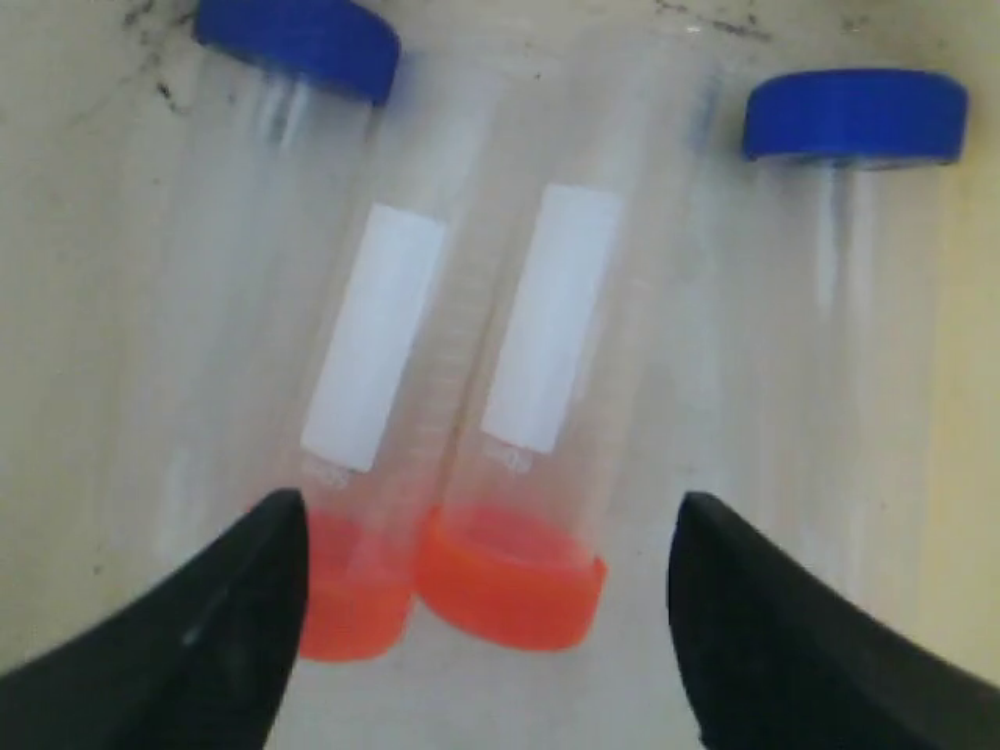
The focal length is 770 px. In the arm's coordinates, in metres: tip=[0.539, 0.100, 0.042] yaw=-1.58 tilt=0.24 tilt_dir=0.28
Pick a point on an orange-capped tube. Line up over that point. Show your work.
Orange-capped tube: pixel (511, 569)
Going straight down, the gripper lands at: (503, 482)
Gap right in the picture ~ 0.002 m
Gap up in the picture ~ -0.009 m
Picture right, in the arm's axes = (cos(yaw), sin(yaw)) = (cos(-1.58), sin(-1.58)) = (-0.009, -1.000)
Picture up, in the arm's axes = (-sin(yaw), cos(yaw)) = (1.000, -0.009)
Move = gap right * picture right + gap up * picture up = 0.002 * (-0.009, -1.000) + (-0.009) * (1.000, -0.009) = (-0.009, -0.002) m
Goal = tip + move = (0.539, 0.100) + (-0.009, -0.002) = (0.530, 0.098) m
Length of the move = sqrt((-0.009)**2 + (-0.002)**2) = 0.009 m
Already lined up (within 0.02 m)? 0.009 < 0.02, so yes
